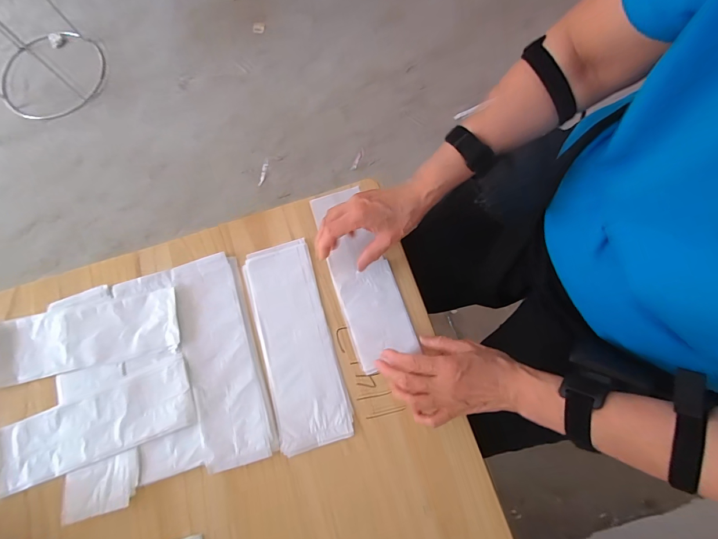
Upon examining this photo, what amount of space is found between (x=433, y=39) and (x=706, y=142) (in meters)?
1.08

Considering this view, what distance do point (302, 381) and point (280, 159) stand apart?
0.78 m

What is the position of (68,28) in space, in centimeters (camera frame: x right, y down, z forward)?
(-95.2, -78.9, 115.6)

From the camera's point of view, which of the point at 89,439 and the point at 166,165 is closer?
the point at 89,439

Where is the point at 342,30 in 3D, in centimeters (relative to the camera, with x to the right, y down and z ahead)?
(-5.2, -76.3, 112.8)

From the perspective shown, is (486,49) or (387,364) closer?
(387,364)

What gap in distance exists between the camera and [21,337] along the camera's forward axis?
0.45 m

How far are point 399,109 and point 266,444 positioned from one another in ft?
3.22

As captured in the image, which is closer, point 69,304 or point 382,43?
point 69,304

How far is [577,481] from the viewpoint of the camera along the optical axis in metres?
0.79

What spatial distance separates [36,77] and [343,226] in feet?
4.26

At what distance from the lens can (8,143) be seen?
1.05 m

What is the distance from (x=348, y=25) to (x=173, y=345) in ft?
3.71

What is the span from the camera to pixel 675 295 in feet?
0.94

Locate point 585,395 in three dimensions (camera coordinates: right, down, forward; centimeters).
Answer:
(20.5, 11.4, 31.9)

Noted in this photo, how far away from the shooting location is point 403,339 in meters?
0.45

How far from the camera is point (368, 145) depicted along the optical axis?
1.05 m

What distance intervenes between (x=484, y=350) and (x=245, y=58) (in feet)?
3.83

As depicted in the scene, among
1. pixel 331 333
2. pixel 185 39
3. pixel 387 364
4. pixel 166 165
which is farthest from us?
pixel 185 39

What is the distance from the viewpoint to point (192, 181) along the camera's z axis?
3.318 ft

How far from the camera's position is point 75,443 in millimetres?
423

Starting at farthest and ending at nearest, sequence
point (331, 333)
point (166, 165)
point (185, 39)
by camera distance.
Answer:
point (185, 39)
point (166, 165)
point (331, 333)

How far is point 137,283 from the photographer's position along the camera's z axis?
469 mm
